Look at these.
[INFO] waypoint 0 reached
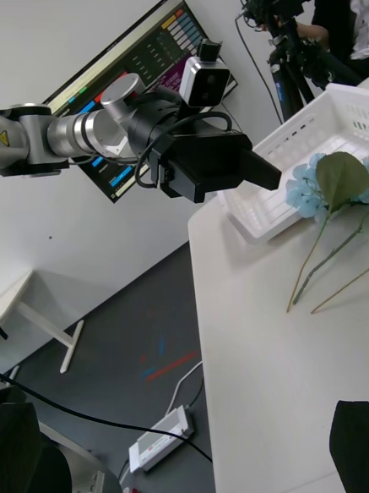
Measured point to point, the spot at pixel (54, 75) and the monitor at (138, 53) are 2.1 ft apart.
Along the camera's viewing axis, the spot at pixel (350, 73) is 3.4 ft out.
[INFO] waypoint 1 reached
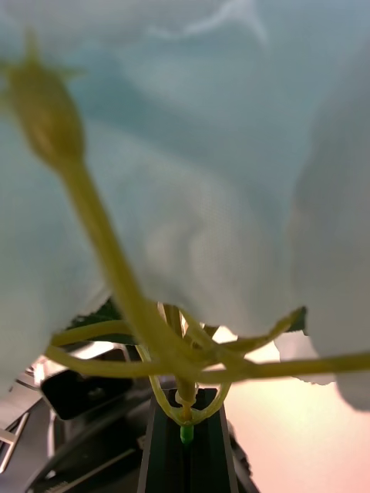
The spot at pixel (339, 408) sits 1.2 ft from the camera.
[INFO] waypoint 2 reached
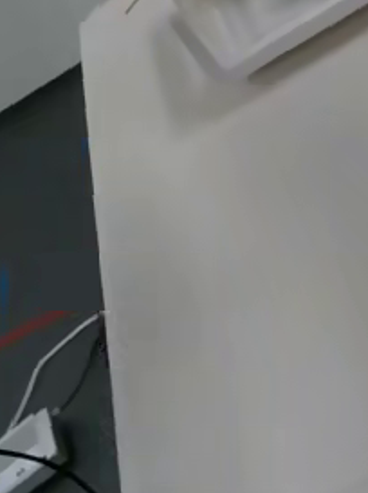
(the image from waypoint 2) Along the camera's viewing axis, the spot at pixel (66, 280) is 6.7 ft out.
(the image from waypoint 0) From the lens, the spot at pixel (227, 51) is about 7.4 ft away.
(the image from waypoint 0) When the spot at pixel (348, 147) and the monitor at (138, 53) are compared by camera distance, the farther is the monitor at (138, 53).
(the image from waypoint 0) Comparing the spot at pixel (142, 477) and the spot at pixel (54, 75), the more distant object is the spot at pixel (54, 75).
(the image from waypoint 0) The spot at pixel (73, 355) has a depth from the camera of 9.4 ft.
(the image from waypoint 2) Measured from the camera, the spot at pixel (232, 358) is 1.8 ft away.
